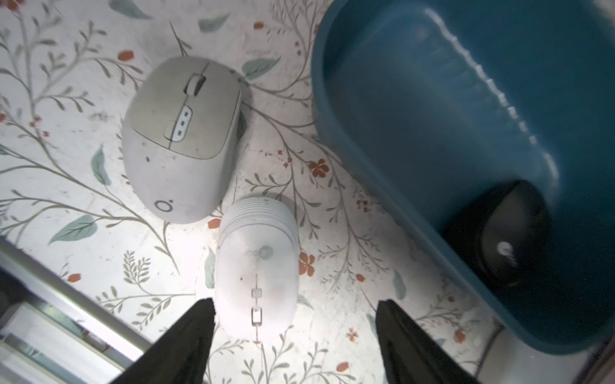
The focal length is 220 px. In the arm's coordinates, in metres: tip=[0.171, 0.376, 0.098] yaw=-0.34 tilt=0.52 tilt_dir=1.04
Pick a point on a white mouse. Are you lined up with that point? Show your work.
White mouse: pixel (257, 259)
Where the gripper would land: (291, 270)
Error right in the picture: about -0.024 m
Error up in the picture: about 0.010 m
Picture right, in the arm's axes = (cos(yaw), sin(yaw)) = (cos(-0.34), sin(-0.34)) = (0.943, -0.333)
Picture up, in the arm's axes = (-sin(yaw), cos(yaw)) = (0.333, 0.943)
Move = error right * picture right + error up * picture up = -0.024 * (0.943, -0.333) + 0.010 * (0.333, 0.943) = (-0.019, 0.017) m
New position = tip + move = (0.171, 0.376) + (-0.019, 0.017) = (0.152, 0.393) m
Length of the move = sqrt((-0.019)^2 + 0.017^2) = 0.025 m
Lined up (within 0.02 m)? 0.025 >= 0.02, so no
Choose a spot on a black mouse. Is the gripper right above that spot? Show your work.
Black mouse: pixel (498, 232)
Where the gripper would land: (291, 270)
Error right in the picture: about 0.153 m
Error up in the picture: about 0.024 m
Picture right, in the arm's axes = (cos(yaw), sin(yaw)) = (cos(-0.34), sin(-0.34)) = (0.943, -0.333)
Picture up, in the arm's axes = (-sin(yaw), cos(yaw)) = (0.333, 0.943)
Move = error right * picture right + error up * picture up = 0.153 * (0.943, -0.333) + 0.024 * (0.333, 0.943) = (0.152, -0.028) m
New position = tip + move = (0.171, 0.376) + (0.152, -0.028) = (0.323, 0.348) m
Length of the move = sqrt(0.152^2 + (-0.028)^2) = 0.155 m
Lined up (within 0.02 m)? 0.155 >= 0.02, so no
